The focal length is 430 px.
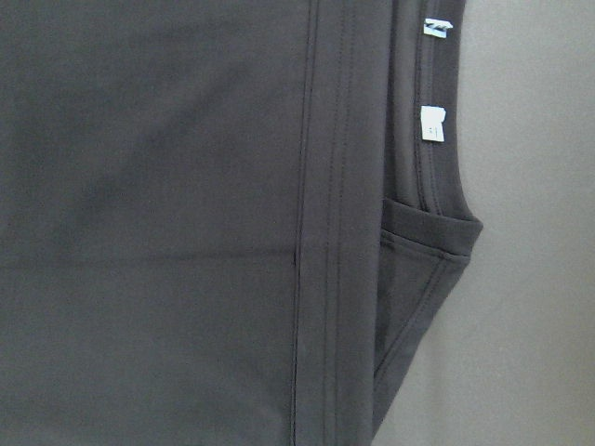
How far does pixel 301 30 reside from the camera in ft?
0.776

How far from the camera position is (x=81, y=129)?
238mm

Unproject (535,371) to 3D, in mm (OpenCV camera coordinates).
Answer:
(124, 78, 224)

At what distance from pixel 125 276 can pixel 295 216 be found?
9.7 centimetres

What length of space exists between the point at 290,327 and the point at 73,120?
0.543 feet

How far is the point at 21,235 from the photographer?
0.236m

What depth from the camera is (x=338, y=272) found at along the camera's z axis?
22.5 cm

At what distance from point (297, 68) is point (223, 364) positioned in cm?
16.4

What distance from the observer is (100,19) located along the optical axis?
0.795 feet

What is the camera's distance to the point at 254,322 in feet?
0.743

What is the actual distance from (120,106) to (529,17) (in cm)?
23.2

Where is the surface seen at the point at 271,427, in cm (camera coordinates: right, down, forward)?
(-1.4, 10.7, 22.2)

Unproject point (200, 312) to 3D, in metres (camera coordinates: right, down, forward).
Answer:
(-0.052, 0.048, 0.228)

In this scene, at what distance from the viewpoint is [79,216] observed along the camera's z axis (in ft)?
0.770

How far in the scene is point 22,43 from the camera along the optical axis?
0.802 ft

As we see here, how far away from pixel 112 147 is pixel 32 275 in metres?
0.082

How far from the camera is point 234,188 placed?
0.232 m

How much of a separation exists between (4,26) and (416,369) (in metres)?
0.300
